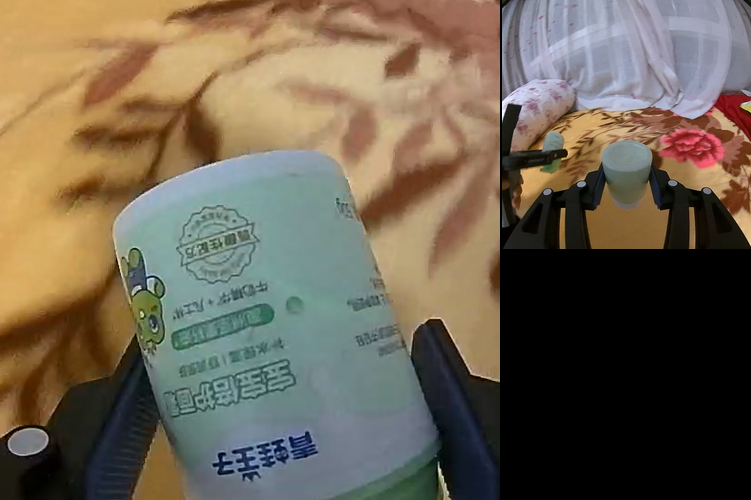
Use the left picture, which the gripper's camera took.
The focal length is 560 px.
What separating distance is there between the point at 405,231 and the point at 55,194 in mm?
164

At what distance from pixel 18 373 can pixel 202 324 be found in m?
0.138

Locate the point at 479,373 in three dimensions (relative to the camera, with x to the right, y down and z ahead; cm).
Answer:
(9.6, 5.4, 22.2)

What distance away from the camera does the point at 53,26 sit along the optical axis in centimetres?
32.0

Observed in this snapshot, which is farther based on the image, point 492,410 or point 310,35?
point 310,35

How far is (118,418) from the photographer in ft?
0.287

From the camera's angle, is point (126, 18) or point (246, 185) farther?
point (126, 18)

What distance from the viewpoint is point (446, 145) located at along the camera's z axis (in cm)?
29.7

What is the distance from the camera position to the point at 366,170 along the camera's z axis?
28.0 cm

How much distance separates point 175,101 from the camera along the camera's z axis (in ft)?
0.954

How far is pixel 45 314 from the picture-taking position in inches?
8.33

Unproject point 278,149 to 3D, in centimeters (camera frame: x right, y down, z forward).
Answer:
(1.4, -5.1, 27.9)

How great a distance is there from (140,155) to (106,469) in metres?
0.204

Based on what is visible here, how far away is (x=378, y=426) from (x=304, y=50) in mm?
297

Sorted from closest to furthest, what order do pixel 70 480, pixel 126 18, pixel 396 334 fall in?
pixel 70 480 < pixel 396 334 < pixel 126 18

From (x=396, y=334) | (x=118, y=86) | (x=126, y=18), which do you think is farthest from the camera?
(x=126, y=18)

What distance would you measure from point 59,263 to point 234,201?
0.155 meters

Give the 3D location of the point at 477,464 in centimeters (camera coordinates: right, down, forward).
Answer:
(3.3, 3.2, 7.4)

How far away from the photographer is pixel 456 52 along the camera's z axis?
1.199 ft

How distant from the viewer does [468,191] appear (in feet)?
0.925

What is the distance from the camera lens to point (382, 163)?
28.4 cm

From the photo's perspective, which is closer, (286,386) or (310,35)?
(286,386)

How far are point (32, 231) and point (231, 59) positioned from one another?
0.160 metres
